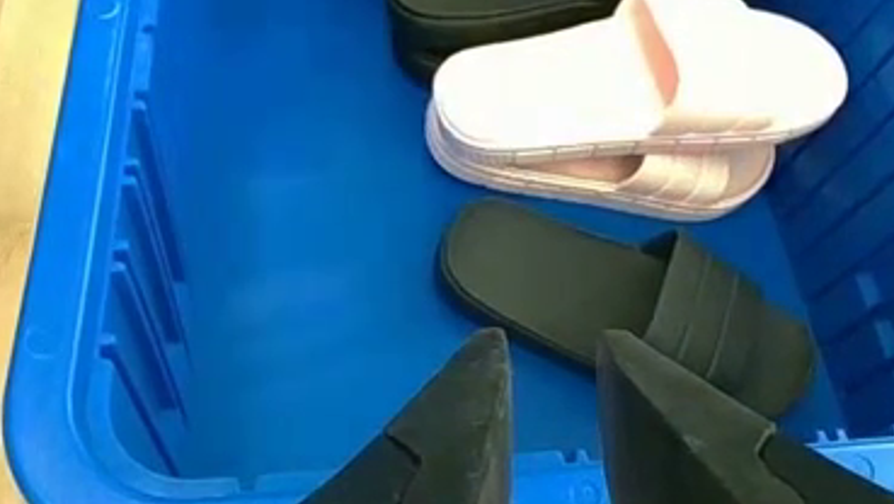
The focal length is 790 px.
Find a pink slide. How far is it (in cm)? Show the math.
Location: (689, 76)
Opposite edges: (435, 88), (839, 59)
Apparent size = sqrt((839 - 435)^2 + (88 - 59)^2) = 405 px
Physical size: about 24.9 cm
Depth = focal length * physical size / apparent size = 790 * 24.9 / 405 = 48.6 cm
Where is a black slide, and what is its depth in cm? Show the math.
Location: (556, 282)
Opposite edges: (442, 249), (812, 348)
Apparent size = sqrt((812 - 442)^2 + (348 - 249)^2) = 383 px
Physical size: about 23.2 cm
Depth = focal length * physical size / apparent size = 790 * 23.2 / 383 = 47.9 cm
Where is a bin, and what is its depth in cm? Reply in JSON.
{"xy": [243, 325], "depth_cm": 43.5}
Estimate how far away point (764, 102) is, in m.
0.467
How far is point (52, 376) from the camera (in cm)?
21.1
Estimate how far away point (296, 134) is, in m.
0.512
